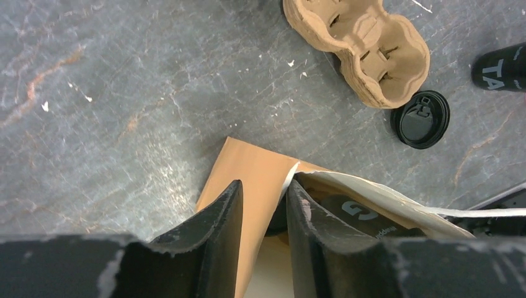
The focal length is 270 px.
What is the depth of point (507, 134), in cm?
51.6
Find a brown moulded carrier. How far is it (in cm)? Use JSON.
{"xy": [373, 38], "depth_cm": 32.9}
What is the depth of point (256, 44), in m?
0.368
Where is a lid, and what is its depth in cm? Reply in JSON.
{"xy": [420, 118], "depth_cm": 43.5}
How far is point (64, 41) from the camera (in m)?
0.311
